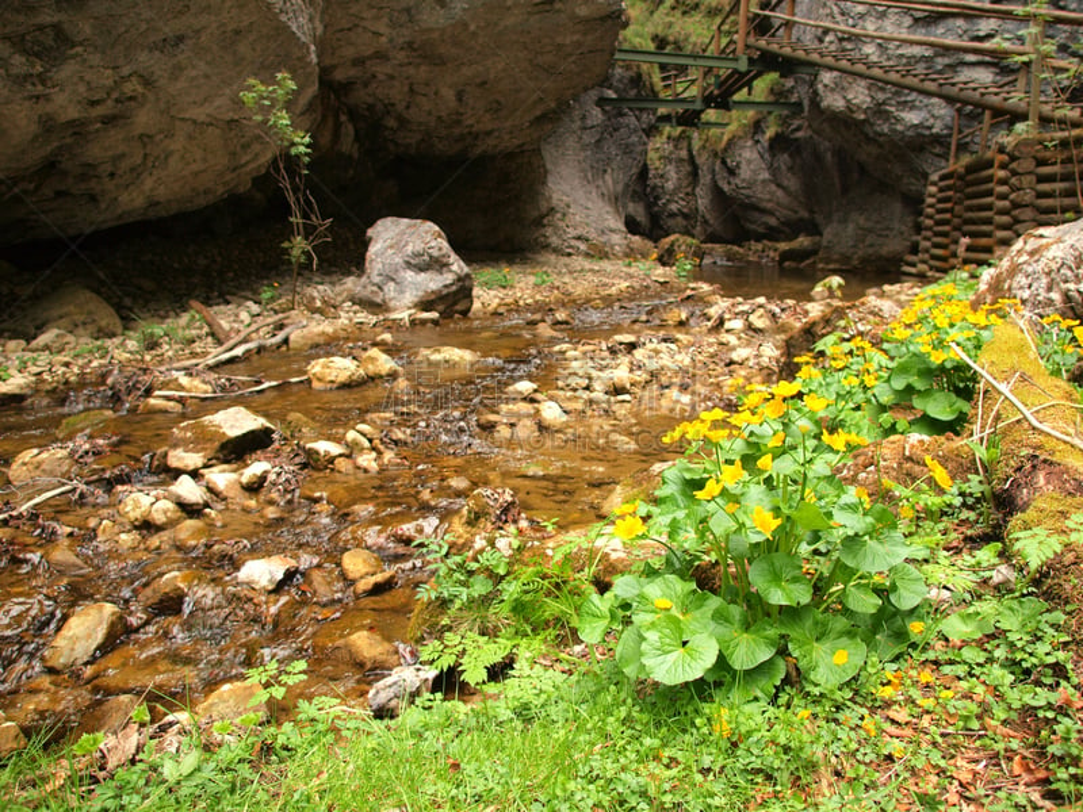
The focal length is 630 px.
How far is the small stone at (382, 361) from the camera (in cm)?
580.9
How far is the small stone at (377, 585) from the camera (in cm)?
257.8
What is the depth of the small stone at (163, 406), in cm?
481.6
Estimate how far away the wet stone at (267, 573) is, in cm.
260.9
